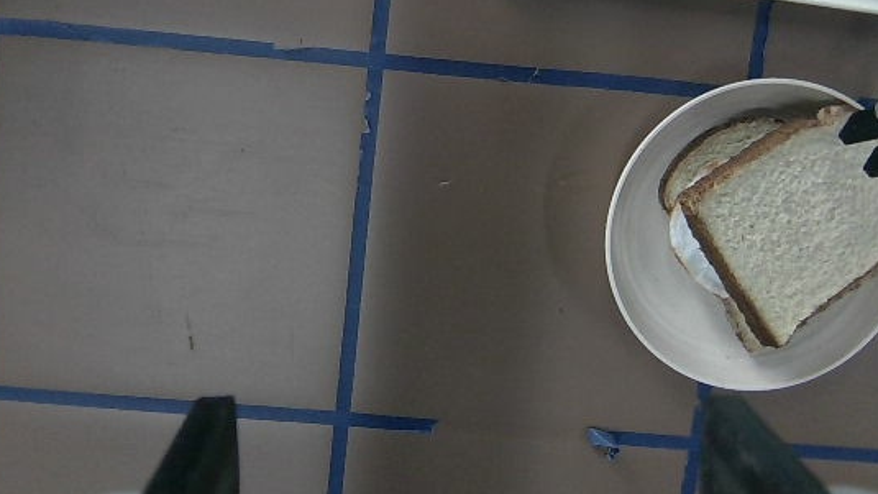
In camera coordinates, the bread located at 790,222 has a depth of 460 mm.
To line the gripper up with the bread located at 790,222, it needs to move 222 mm to the right.
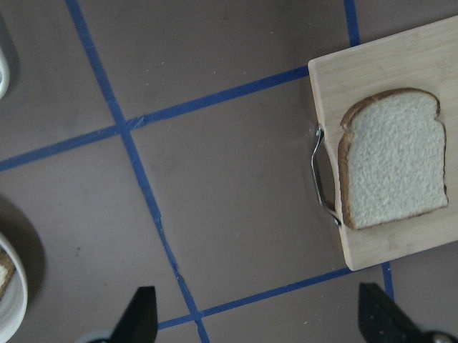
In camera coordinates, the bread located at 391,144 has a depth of 324 mm.
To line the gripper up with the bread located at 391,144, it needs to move 146 mm to the right.
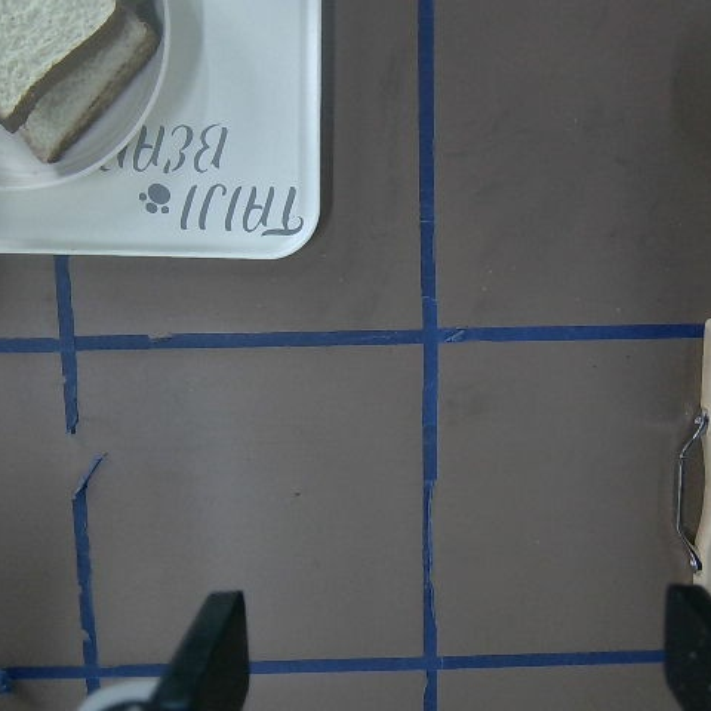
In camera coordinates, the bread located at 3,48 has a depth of 378 mm.
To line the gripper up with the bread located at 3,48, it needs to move 233 mm to the left.
